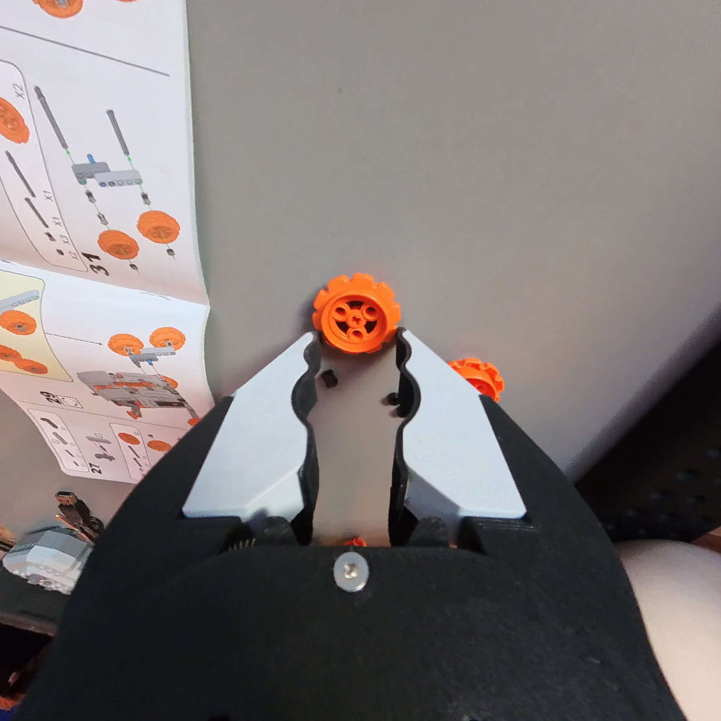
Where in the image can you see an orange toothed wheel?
[356, 312]

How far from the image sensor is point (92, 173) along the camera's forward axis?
0.113 m

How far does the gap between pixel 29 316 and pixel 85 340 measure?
0.024 m

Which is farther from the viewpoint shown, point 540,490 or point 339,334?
point 339,334

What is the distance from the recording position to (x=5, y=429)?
21.6cm

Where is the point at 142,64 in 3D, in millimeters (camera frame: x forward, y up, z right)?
(96, 94, -69)

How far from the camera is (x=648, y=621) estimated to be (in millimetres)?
173

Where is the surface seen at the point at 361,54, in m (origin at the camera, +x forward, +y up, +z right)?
(0.095, 0.096, 0.000)

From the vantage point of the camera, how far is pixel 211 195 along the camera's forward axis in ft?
0.397

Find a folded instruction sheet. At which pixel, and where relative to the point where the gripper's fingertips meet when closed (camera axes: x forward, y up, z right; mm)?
(97,234), offset (-28, 38, -108)

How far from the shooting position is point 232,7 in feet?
0.297

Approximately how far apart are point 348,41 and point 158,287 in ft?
0.399

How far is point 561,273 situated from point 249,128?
0.450 ft

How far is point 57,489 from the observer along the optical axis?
26.2 cm

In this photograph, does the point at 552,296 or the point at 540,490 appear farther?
the point at 552,296

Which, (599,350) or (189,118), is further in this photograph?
(599,350)

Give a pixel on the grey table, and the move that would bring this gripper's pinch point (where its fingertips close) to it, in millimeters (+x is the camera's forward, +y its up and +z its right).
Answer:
(468, 175), offset (-40, 55, 41)

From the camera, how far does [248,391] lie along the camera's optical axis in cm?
9.5

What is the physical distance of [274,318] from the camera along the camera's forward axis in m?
0.153

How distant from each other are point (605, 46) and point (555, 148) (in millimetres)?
26
